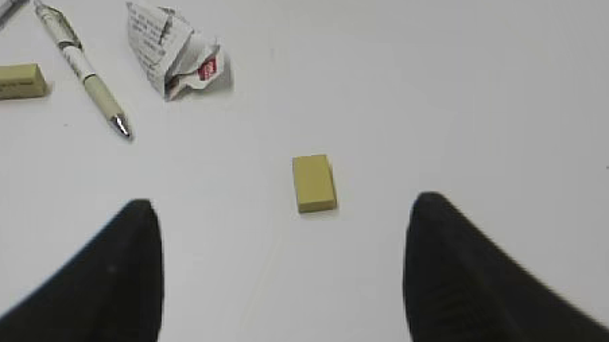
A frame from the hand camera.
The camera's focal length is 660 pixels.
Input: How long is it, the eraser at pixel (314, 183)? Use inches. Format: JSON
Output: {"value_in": 1.3}
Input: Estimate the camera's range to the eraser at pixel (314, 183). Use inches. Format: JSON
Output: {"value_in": 14.8}
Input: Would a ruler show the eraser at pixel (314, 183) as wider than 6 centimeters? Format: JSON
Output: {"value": false}
